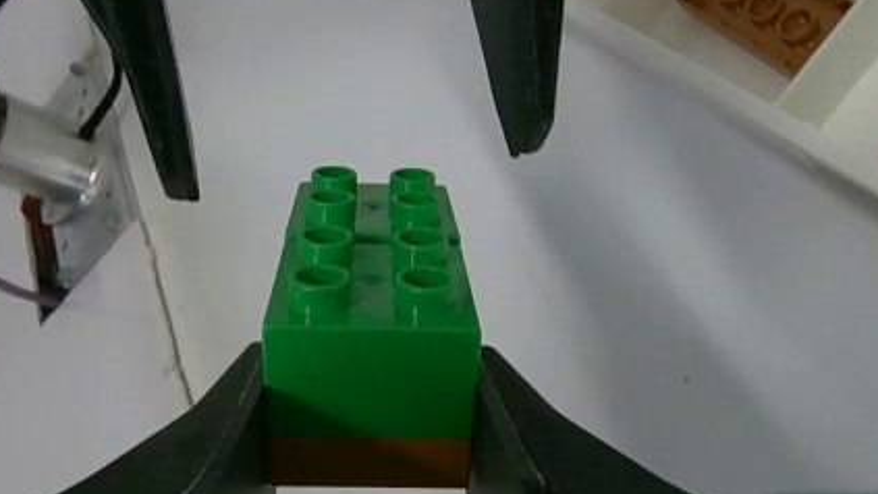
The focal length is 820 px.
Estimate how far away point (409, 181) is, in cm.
16.3
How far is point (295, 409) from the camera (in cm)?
12.1
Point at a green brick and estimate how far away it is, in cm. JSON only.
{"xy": [374, 337], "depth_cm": 11.6}
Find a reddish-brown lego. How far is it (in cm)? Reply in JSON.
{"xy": [760, 1], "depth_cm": 31.2}
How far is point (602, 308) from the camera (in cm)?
33.3
